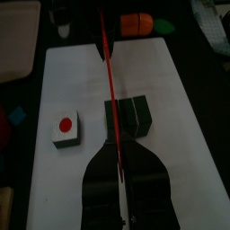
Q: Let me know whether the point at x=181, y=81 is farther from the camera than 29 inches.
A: no
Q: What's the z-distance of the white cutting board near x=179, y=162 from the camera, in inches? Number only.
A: 8.8
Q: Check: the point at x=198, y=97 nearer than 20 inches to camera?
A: yes
